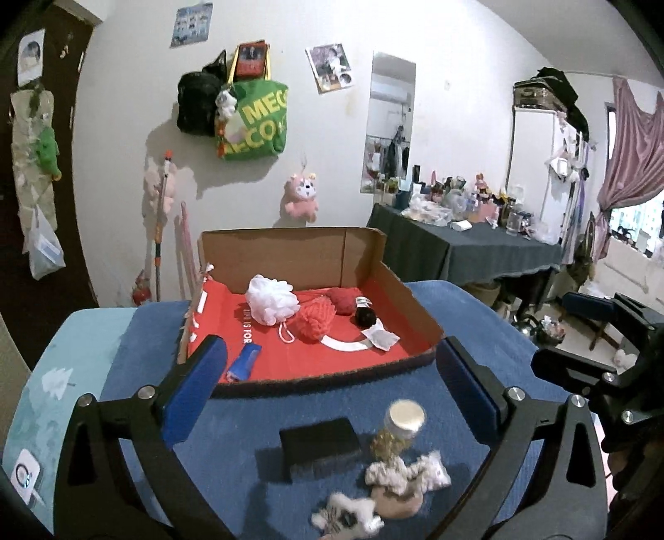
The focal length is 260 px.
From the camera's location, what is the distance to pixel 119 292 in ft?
3.940

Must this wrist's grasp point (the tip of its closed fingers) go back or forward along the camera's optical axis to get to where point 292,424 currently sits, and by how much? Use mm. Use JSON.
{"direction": "forward", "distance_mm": 129}

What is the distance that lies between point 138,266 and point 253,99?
110.4 centimetres

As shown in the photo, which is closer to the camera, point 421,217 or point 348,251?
point 348,251

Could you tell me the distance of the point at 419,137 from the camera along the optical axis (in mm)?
1359

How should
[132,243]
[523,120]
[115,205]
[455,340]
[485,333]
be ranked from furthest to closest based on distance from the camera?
[523,120], [132,243], [115,205], [485,333], [455,340]

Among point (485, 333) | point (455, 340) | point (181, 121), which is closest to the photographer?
point (455, 340)

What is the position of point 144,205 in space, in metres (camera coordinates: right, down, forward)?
(-0.987, -0.318, 1.081)

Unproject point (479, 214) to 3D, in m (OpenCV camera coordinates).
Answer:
(0.912, -0.307, 1.349)

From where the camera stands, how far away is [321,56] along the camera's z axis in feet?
3.330

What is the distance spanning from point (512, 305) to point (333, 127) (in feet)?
5.734

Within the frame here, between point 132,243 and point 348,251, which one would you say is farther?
point 132,243

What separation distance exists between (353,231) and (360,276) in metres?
0.107

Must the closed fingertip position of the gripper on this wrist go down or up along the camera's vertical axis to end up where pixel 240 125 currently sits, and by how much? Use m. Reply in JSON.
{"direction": "up", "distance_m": 0.640}

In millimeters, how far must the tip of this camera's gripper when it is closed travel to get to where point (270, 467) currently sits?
203

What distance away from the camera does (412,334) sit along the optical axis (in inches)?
15.92

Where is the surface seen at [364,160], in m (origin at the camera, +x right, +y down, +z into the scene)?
(0.192, -0.584, 1.337)

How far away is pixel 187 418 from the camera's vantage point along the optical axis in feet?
0.216

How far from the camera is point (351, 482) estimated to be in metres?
0.195

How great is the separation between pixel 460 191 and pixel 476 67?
3.474 feet

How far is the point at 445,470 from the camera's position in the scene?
0.186 m

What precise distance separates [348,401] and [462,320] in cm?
31.4

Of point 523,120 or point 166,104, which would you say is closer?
point 166,104

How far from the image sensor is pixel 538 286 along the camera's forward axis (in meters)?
1.384

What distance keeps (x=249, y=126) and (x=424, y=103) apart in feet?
3.451

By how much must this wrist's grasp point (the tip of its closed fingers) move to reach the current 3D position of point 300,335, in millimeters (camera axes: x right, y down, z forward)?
(-48, 81, 276)

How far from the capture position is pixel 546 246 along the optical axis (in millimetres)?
1126
